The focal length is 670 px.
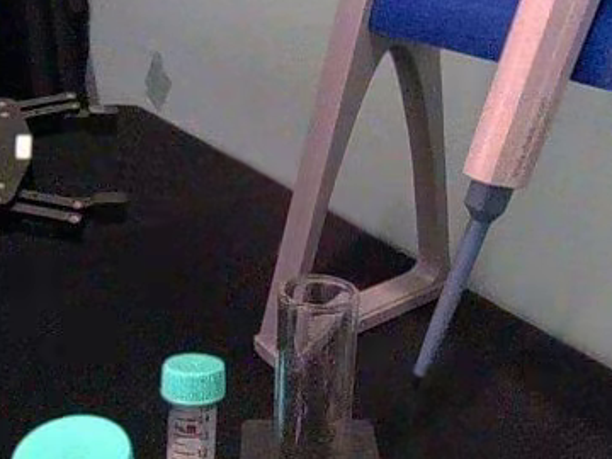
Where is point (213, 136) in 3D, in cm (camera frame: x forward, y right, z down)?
(75.4, -10.5, -10.5)

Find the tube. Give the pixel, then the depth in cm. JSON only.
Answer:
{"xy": [311, 408], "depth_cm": 13.7}

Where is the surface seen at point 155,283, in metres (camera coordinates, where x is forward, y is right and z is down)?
(0.497, -0.113, 0.040)

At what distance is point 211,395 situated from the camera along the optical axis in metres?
0.22

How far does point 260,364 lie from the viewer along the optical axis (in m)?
0.42

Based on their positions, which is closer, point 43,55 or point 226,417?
point 226,417

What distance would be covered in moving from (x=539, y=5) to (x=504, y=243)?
25.1 cm

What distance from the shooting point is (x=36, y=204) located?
1.151ft

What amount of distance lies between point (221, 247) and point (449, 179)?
0.622 feet

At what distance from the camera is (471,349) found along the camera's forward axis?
44.3 cm

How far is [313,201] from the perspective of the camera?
38.2cm

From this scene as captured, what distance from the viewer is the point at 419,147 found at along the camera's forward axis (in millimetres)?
436

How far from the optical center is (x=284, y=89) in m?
0.63

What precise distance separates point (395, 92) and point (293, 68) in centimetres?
12.8

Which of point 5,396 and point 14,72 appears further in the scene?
point 14,72

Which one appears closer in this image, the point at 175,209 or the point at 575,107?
the point at 575,107

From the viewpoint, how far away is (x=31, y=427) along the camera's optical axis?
359 millimetres

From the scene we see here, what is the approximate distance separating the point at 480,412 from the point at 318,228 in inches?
5.57
